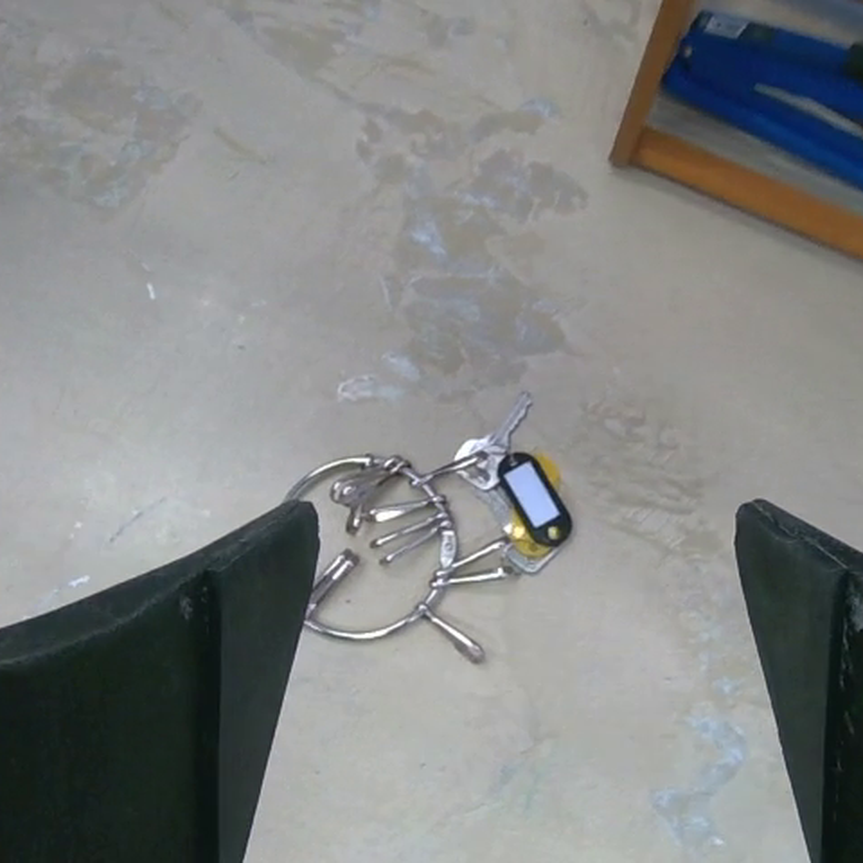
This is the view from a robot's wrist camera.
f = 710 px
Tracing a straight line with your finger from the yellow-headed key located at (524, 536) toward the blue stapler located at (808, 90), do you move left or right?
Answer: Right.
Camera's view: is rightward or leftward the way to push the blue stapler located at (808, 90) so it ends up touching the yellow-headed key located at (524, 536)?
Answer: Leftward.
If y counts upward from the bottom of the image, does max(y of the white label located at (534, 498), y of the blue stapler located at (808, 90)) equal the y of the white label located at (534, 498)?
Answer: No.
